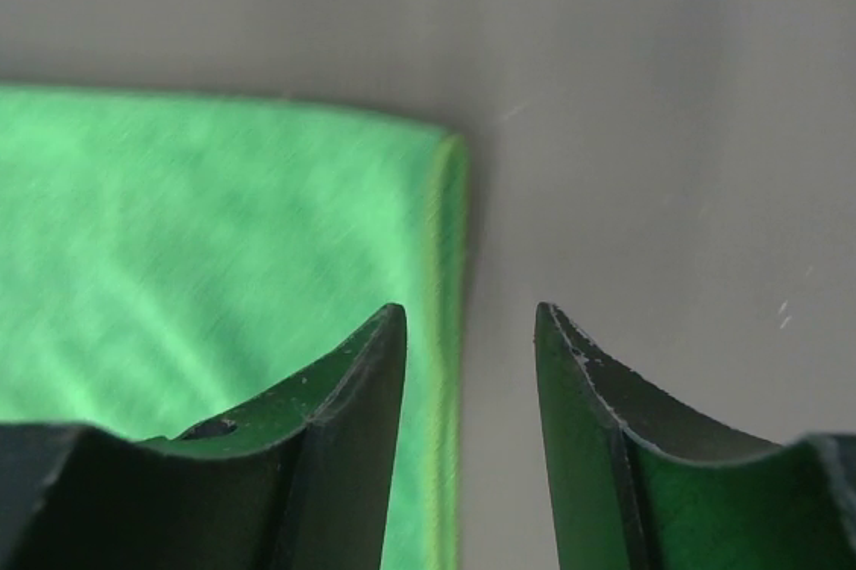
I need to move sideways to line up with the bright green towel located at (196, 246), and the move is 9.4 cm to the left.
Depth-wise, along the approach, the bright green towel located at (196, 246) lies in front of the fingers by 4.7 cm.
